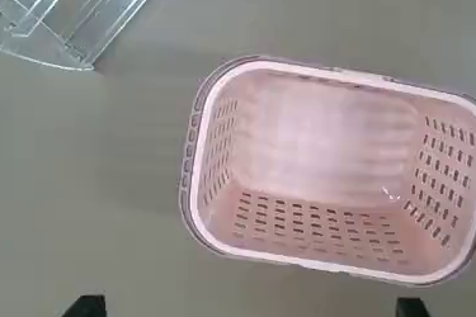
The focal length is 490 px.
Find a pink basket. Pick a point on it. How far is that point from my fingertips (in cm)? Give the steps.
Where the fingertips would meet: pixel (254, 304), depth ≈ 15.6 cm
Pink basket: pixel (319, 169), depth ≈ 64.4 cm
Forward = object depth - fingertip depth = 64.4 - 15.6 = 48.8 cm
Right of the fingertips ≈ 5.9 cm
Down from the fingertips ≈ -1.9 cm
Straight-line distance = sqrt(forward^2 + right^2 + down^2) = sqrt(48.8^2 + 5.9^2 + (-1.9)^2) = 49.2 cm
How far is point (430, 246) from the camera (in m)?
0.529
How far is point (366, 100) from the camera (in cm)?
62.5
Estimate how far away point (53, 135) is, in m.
0.635
